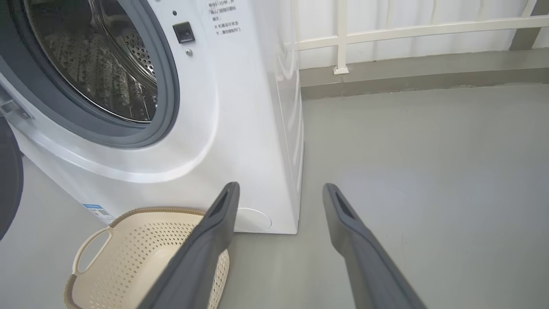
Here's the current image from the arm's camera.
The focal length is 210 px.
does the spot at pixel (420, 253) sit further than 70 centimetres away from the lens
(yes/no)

no

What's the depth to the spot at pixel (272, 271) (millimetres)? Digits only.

455

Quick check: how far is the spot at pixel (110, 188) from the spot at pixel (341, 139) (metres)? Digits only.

0.681

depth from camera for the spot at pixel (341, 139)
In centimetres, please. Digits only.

74.0

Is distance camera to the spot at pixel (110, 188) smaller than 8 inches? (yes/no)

no

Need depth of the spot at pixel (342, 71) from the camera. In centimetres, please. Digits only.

97.0

